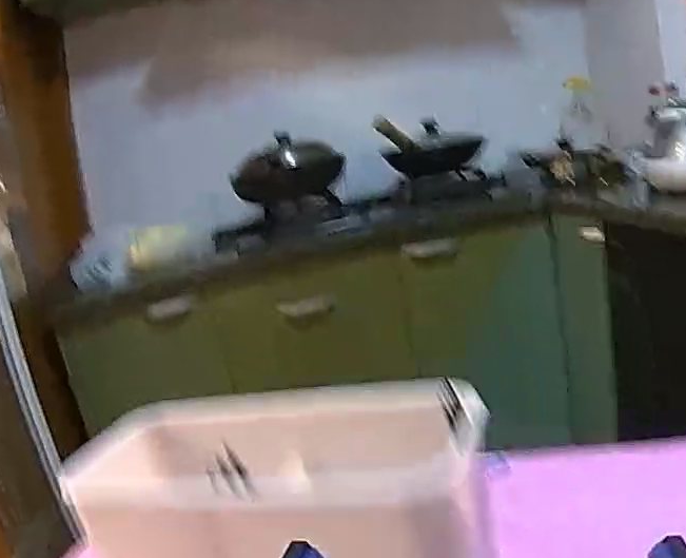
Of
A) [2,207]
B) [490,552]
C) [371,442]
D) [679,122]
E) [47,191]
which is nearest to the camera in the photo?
[490,552]

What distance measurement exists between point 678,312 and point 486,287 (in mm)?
597

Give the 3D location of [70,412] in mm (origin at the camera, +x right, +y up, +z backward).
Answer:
(-712, -307, -1541)

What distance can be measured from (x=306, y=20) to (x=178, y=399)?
1.239 m

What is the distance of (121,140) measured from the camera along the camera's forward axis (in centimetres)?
200.3

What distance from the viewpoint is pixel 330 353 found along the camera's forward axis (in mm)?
1599

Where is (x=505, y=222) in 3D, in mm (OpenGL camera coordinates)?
(402, 149, -1601)

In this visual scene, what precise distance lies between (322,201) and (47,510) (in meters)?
1.101

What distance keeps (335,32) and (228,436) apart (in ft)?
6.518

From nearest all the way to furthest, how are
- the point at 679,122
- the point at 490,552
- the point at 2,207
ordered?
the point at 490,552 < the point at 679,122 < the point at 2,207

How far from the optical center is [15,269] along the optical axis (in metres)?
1.491

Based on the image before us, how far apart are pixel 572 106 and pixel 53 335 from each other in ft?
5.839

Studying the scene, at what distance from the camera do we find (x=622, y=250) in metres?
1.256

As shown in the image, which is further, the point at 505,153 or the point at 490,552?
the point at 505,153

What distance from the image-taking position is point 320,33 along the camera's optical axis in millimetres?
2021

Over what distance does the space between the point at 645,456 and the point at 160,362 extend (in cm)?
131.7

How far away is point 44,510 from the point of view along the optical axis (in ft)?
4.142

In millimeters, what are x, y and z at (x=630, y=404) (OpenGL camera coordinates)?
(641, -272, -1331)

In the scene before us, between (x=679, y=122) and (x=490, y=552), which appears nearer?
(x=490, y=552)

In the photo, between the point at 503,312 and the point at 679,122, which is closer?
the point at 679,122

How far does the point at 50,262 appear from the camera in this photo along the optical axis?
1.716 meters

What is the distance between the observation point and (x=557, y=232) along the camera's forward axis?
156.6 centimetres

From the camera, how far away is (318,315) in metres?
1.580
